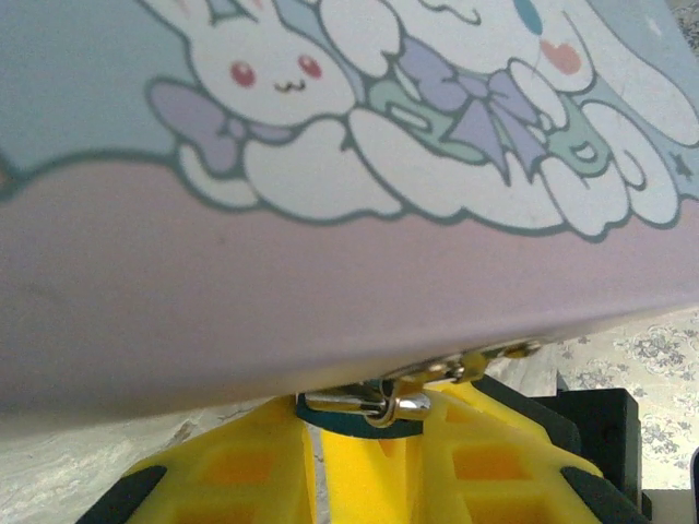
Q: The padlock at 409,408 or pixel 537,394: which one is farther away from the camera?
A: Pixel 537,394 is the more distant one.
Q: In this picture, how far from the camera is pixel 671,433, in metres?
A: 0.516 metres.
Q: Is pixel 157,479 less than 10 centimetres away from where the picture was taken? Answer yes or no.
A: Yes
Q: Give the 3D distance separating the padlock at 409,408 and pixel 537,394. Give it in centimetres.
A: Approximately 46.0 centimetres.
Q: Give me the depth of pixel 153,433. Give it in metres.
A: The camera is 0.153 metres from pixel 153,433.
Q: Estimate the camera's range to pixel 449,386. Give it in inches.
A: It's about 4.6 inches away.
